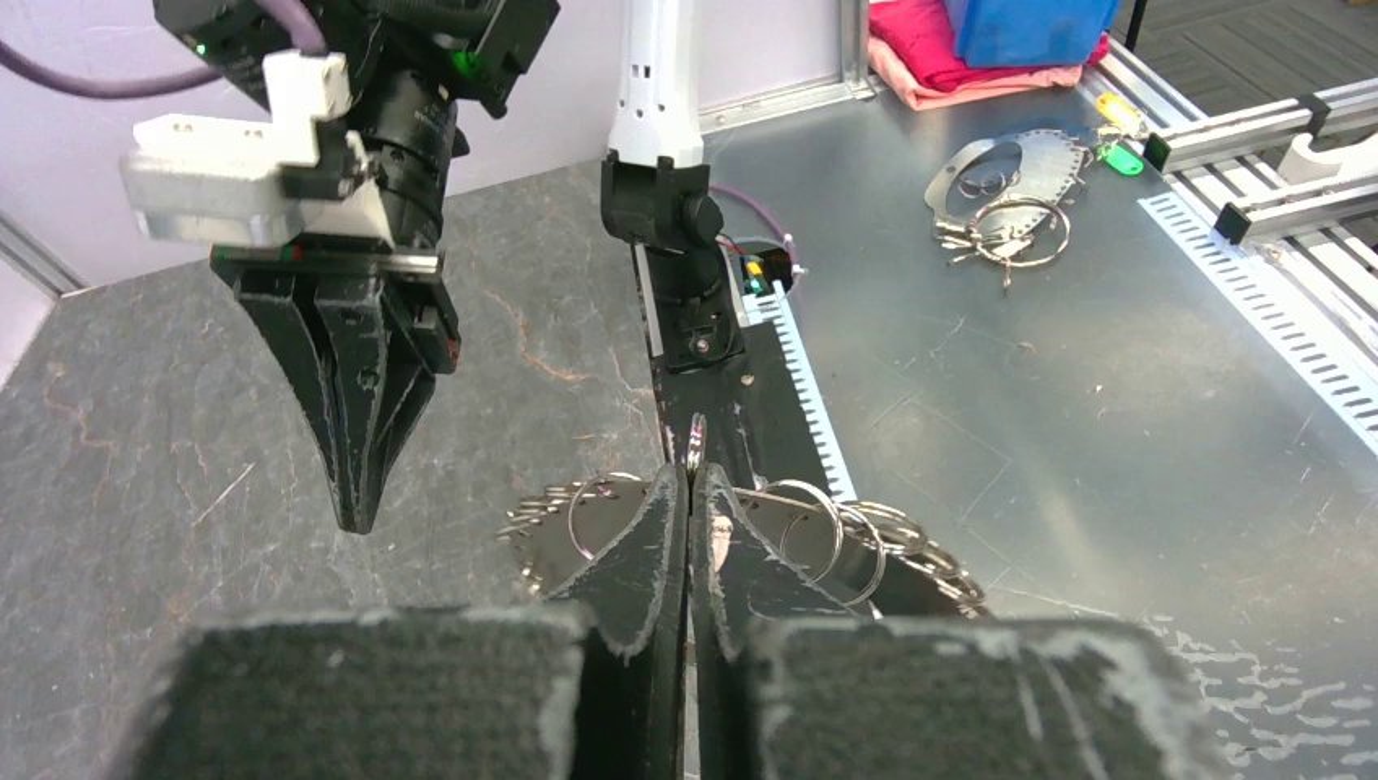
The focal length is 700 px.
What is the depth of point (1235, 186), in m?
0.634
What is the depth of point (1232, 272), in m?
0.574
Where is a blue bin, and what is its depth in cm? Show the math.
Location: (1016, 33)
Endpoints: (956, 33), (1100, 33)
Apparent size = 1100 - 956 = 144 px
Actual size ~ 14.7 cm
Depth = focal length * actual size / apparent size = 700 * 14.7 / 144 = 71.5 cm
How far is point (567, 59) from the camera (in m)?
0.781
